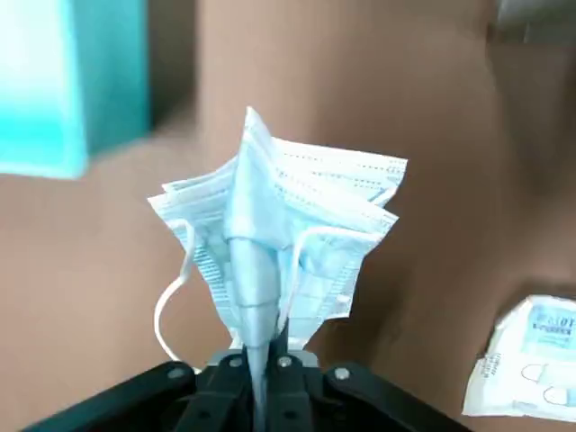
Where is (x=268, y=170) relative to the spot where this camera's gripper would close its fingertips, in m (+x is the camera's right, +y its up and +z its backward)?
(-0.003, 0.078, -0.035)

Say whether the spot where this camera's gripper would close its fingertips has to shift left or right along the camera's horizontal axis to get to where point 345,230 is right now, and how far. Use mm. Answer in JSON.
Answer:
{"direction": "right", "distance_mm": 41}

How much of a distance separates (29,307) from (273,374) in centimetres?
36.5

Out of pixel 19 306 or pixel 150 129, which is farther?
pixel 19 306

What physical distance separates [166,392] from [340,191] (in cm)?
14.2

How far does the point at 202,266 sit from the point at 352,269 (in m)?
0.091

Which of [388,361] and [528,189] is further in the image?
[388,361]

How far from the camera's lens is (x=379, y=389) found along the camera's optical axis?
9.5 cm

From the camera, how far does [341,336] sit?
0.330m

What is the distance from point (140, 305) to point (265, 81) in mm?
240

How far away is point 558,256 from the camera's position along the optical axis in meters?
0.289

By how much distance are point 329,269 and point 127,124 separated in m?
0.175

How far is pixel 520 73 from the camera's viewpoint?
9.85 inches

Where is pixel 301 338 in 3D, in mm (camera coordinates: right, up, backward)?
(7, -73, -216)

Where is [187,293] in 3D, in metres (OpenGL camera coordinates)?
(-0.097, -0.069, -0.331)

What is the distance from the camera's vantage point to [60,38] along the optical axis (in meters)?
0.180

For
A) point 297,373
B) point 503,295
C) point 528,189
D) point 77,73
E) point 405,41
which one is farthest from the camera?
point 503,295

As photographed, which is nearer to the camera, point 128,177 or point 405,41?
point 405,41

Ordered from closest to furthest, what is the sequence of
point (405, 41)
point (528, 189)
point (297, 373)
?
point (297, 373)
point (405, 41)
point (528, 189)

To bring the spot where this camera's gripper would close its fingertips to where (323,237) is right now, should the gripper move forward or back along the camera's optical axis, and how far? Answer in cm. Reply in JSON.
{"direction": "forward", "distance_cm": 5.1}

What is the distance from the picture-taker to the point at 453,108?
261 millimetres

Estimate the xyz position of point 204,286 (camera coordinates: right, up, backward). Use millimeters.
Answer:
(-78, -60, -319)

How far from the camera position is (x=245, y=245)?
0.172 metres

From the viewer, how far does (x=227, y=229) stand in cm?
17.1

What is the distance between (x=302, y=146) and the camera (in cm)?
20.6

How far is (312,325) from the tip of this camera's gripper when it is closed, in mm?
66

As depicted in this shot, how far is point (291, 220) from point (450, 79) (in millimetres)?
166
